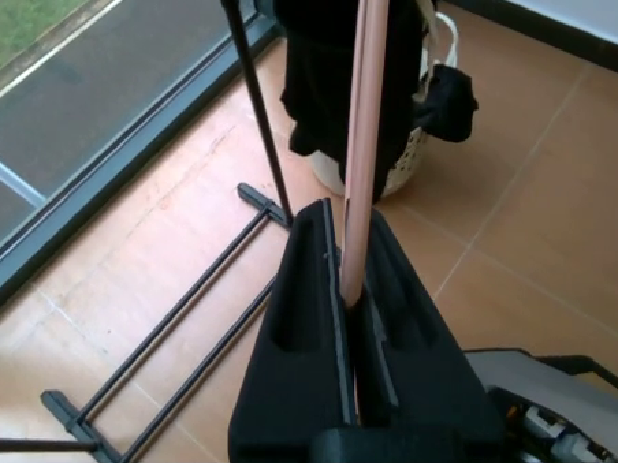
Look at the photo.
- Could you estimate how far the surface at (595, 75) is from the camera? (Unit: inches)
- 56.6 in
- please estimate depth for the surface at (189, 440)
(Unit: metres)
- 1.059 m
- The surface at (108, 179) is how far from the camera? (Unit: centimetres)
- 134.6 cm
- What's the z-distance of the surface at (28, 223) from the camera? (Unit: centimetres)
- 128.9 cm
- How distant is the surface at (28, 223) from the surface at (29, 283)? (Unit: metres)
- 0.176 m
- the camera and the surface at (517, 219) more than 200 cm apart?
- No
